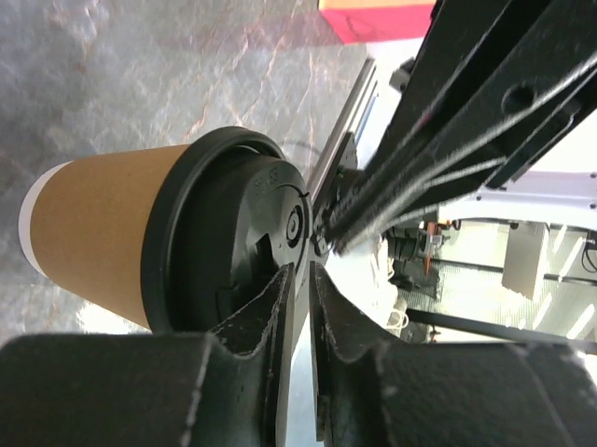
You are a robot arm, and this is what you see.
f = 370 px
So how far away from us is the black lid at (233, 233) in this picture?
0.106 m.
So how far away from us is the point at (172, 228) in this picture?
0.105 m.
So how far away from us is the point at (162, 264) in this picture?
0.104 m.
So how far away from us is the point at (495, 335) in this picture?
4.137 m.
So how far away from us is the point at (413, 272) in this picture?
4.165 m.
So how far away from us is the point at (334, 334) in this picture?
0.078 m.
